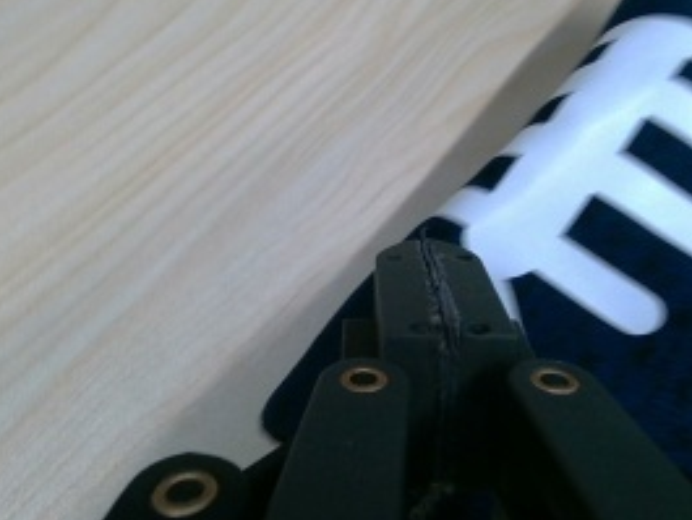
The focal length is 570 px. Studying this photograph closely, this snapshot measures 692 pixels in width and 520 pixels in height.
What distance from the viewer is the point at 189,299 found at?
0.146 meters

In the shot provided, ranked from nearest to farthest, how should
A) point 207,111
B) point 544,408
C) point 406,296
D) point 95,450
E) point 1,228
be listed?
point 544,408 → point 406,296 → point 95,450 → point 1,228 → point 207,111

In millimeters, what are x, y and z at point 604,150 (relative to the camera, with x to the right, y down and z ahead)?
(68, -29, 146)

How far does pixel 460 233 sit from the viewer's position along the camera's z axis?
137mm

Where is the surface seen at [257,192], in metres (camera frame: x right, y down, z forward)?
(-0.025, -0.019, 0.163)

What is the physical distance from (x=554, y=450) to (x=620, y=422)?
0.034 feet

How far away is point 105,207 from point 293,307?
0.193 feet

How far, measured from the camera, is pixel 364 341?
0.095m

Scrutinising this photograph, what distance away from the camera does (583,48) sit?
201 millimetres

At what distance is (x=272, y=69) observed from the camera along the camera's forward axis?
0.184 metres

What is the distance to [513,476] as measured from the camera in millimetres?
73

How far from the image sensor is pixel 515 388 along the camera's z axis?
71 mm

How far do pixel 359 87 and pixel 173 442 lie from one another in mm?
119

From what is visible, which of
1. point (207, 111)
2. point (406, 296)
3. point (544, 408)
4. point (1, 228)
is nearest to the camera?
point (544, 408)

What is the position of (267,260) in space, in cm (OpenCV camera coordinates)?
(-2.1, 0.0, 15.3)

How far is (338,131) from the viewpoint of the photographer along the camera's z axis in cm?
17.4

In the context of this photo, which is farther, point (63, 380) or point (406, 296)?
point (63, 380)

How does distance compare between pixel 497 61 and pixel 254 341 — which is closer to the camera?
pixel 254 341

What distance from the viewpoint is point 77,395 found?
134 mm

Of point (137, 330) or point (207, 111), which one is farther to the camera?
point (207, 111)

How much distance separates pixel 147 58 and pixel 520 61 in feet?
0.411

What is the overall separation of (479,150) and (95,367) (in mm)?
123

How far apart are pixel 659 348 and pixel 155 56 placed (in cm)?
17.1
